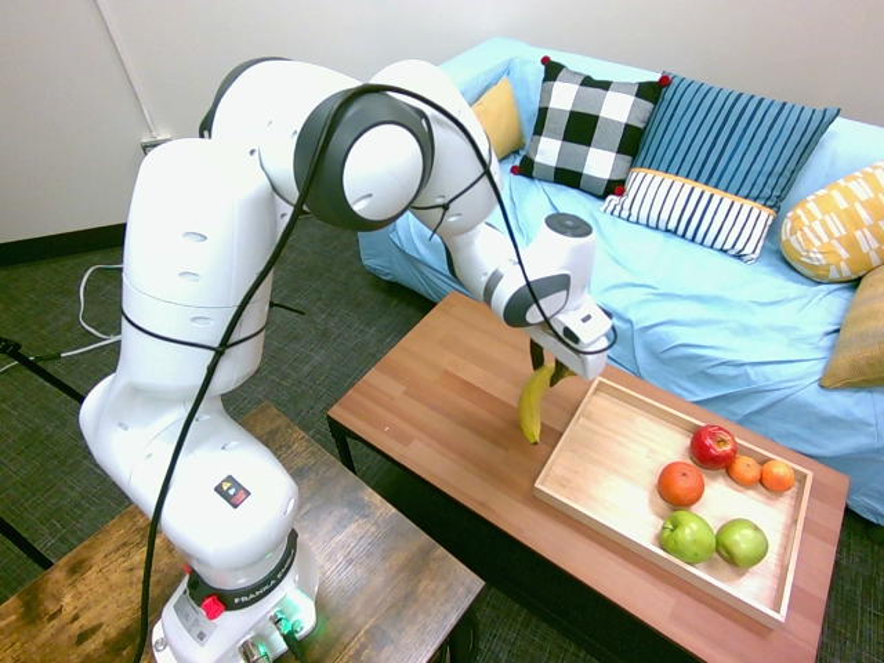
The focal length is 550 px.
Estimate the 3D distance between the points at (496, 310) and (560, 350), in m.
0.191
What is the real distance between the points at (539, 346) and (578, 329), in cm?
14.9
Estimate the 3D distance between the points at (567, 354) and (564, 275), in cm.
18.7
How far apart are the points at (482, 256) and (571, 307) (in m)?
0.162
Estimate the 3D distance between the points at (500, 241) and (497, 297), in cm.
9.6
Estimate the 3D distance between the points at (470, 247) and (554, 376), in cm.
32.3
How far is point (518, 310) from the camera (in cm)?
75.4
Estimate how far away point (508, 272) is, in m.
0.764
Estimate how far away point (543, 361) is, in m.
1.020
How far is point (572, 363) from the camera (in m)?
0.911
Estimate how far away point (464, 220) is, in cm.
56.6
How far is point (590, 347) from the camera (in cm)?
85.6
